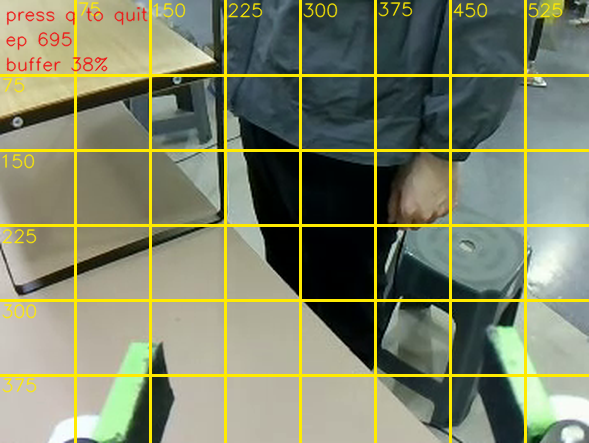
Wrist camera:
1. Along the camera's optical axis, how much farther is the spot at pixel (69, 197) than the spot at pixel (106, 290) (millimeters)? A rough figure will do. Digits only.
99
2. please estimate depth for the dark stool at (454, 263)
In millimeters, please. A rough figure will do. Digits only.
1214
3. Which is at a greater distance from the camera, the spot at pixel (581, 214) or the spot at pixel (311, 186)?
spot at pixel (581, 214)
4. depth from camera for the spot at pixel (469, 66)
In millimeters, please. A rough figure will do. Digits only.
551
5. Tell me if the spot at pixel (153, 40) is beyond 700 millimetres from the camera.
No
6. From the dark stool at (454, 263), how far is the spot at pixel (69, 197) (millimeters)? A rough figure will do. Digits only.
857
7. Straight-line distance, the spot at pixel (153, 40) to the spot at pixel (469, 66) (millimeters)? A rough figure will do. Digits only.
303
